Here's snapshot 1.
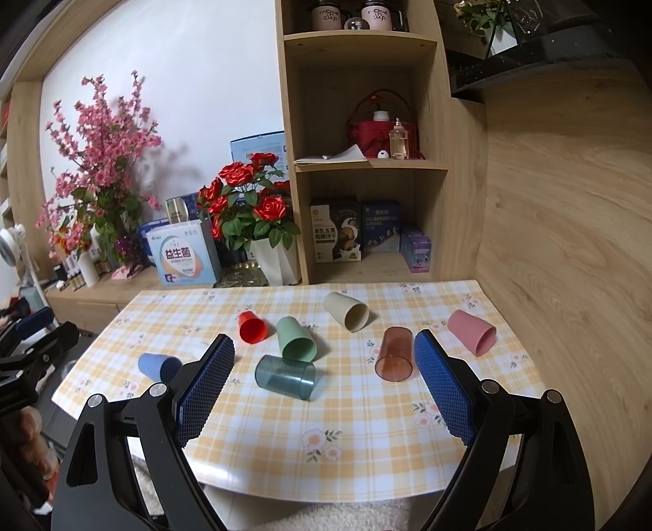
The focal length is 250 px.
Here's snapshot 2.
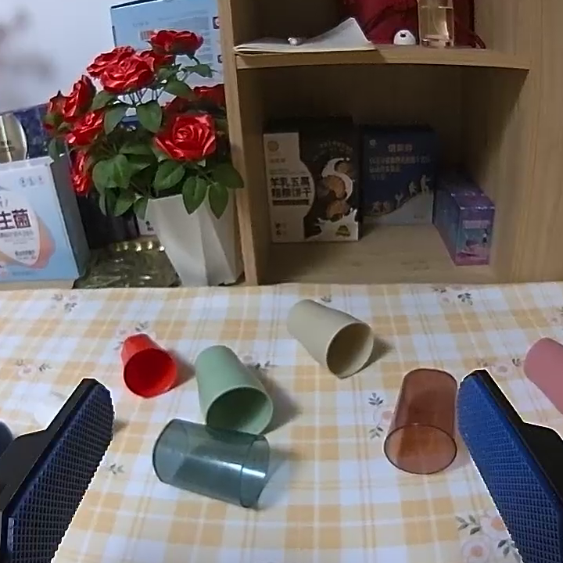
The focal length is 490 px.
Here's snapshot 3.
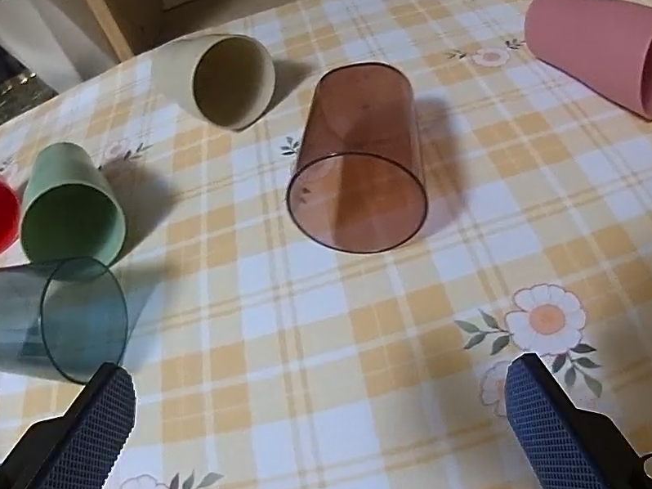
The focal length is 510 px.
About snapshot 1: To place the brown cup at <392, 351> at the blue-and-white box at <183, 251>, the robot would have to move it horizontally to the left in the image.
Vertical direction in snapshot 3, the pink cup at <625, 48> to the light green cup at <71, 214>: down.
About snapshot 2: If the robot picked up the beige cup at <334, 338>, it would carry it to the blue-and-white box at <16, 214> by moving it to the left in the frame.
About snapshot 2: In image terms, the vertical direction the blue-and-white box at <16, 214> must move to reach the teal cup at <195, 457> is down.
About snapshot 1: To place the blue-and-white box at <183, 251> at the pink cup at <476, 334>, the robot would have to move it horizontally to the right in the image.
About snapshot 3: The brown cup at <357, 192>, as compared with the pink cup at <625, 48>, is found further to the left in the image.
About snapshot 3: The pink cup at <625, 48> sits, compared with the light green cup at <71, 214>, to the right in the photo.
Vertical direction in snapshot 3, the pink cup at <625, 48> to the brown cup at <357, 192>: down.
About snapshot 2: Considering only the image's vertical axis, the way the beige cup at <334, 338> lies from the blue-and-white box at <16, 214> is down.
